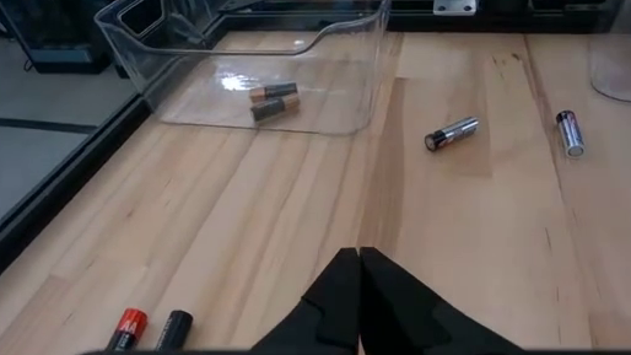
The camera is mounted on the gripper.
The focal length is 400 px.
Of the two ends of the x-interval covering the red battery at (131, 327) and the silver battery at (565, 119), which, right or left, is set by the red battery at (131, 327)?
[A] left
[B] right
-> A
After a 180-degree roll of the camera about its lens axis, is the red battery at (131, 327) pictured to the left or right of the silver battery at (565, 119)?
[A] left
[B] right
-> B
